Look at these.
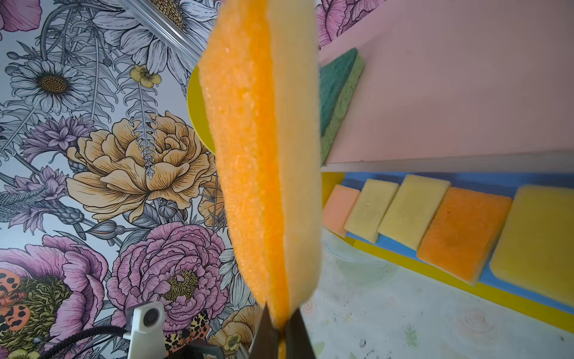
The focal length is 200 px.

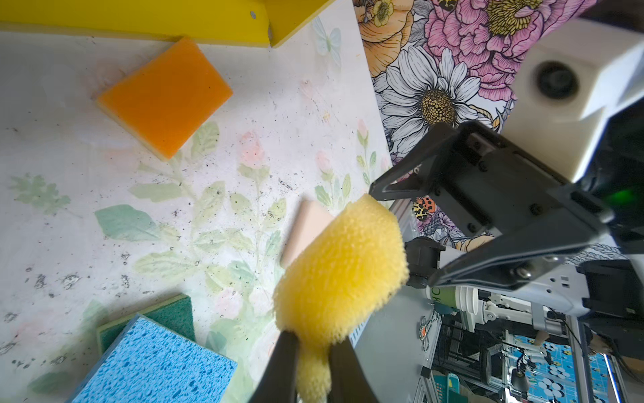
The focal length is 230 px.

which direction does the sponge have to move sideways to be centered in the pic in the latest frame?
right
